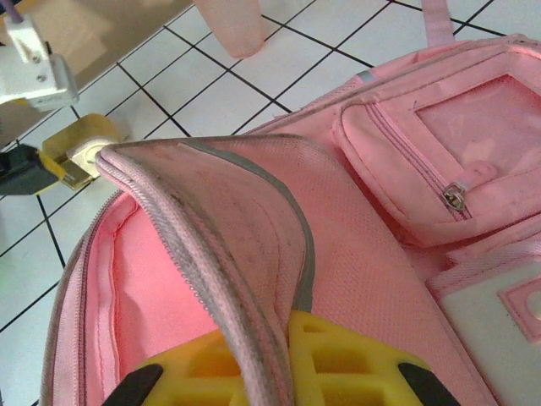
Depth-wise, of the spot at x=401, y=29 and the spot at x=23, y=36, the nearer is the spot at x=23, y=36.
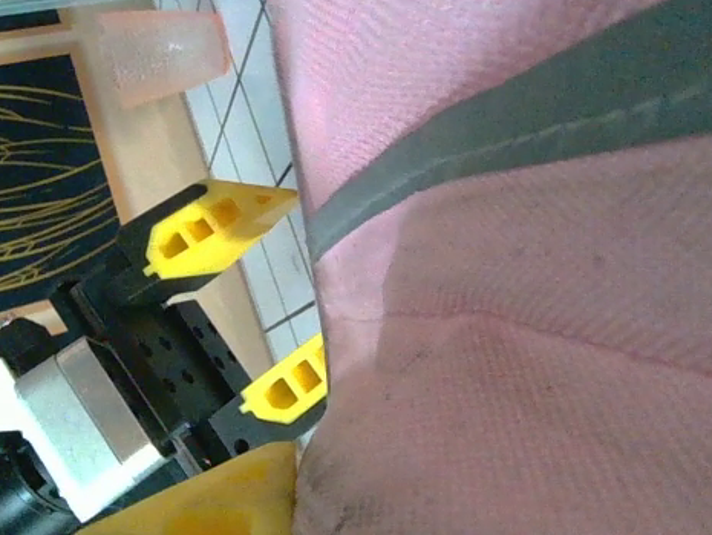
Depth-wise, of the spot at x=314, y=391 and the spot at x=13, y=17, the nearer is the spot at x=314, y=391.
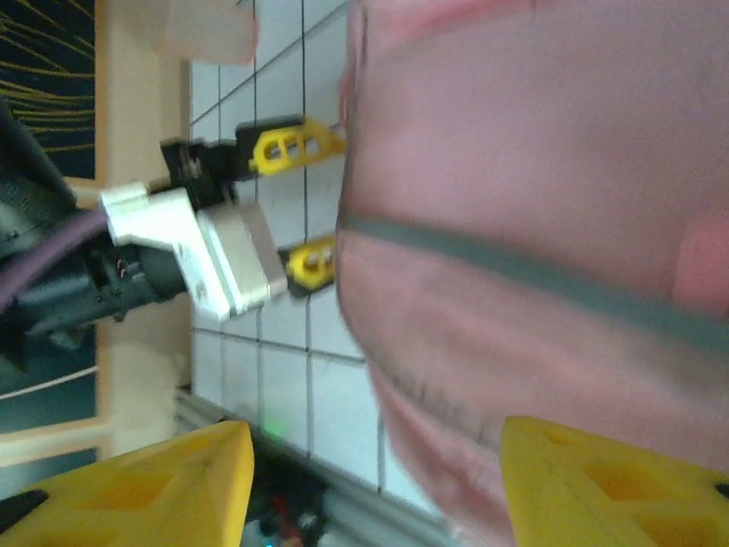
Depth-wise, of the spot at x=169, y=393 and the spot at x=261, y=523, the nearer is the spot at x=261, y=523.
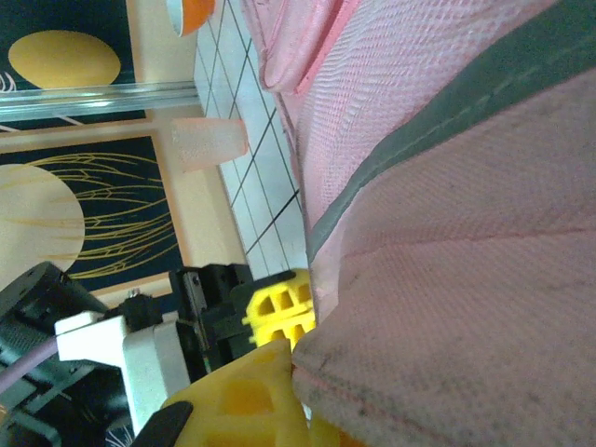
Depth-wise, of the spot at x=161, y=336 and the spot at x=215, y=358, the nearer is the spot at x=161, y=336.
